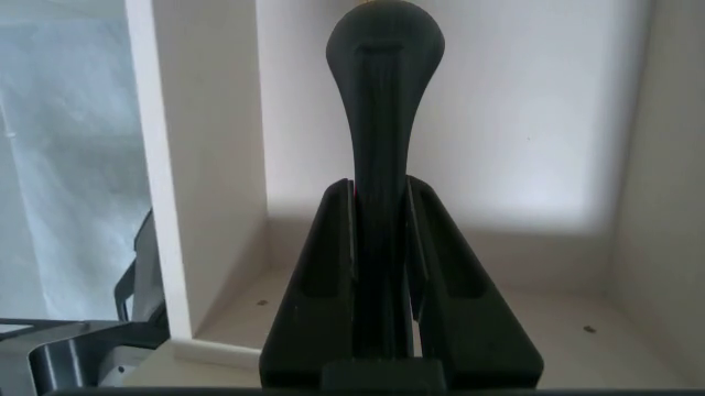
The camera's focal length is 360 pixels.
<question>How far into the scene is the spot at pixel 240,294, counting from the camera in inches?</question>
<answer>approximately 13.6 inches</answer>
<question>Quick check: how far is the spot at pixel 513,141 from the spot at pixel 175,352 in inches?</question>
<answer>approximately 13.6 inches</answer>
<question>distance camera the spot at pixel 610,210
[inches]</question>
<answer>approximately 13.0 inches</answer>
